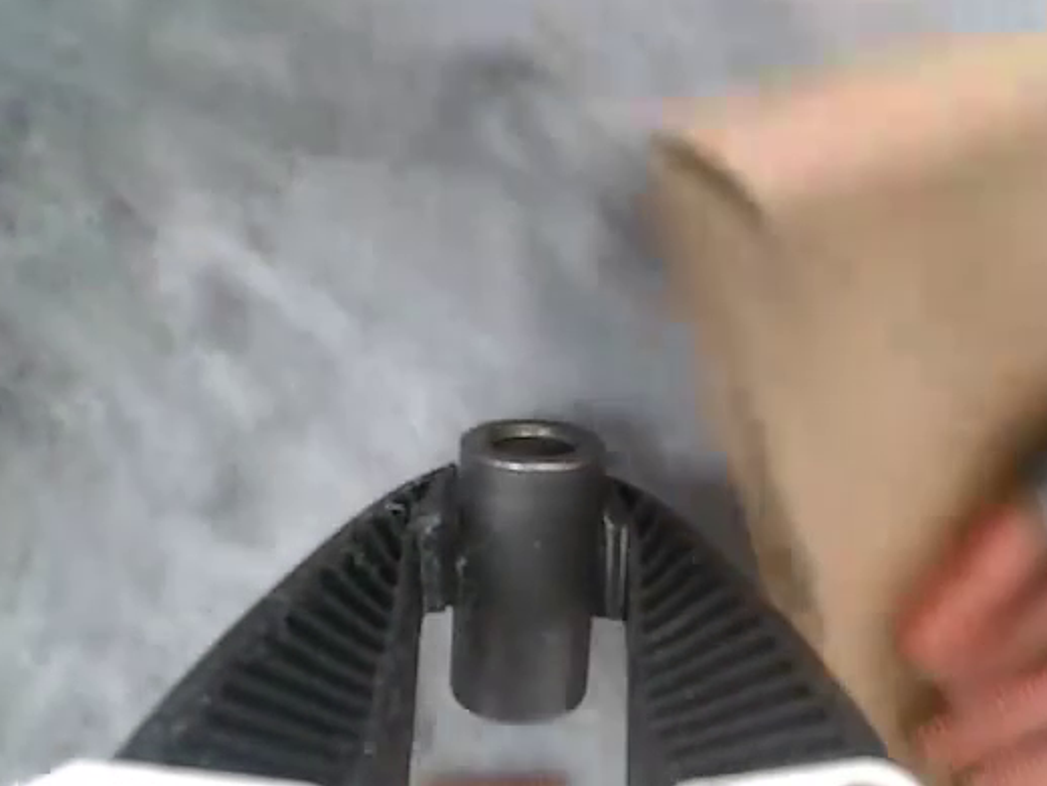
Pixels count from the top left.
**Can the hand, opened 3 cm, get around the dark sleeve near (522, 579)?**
yes

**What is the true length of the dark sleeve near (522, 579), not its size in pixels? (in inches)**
1.6 in

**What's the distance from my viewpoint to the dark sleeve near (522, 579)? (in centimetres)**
11.6 cm

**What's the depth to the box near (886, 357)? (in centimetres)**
14.3 cm

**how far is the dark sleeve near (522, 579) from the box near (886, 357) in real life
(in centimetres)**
6.8 cm

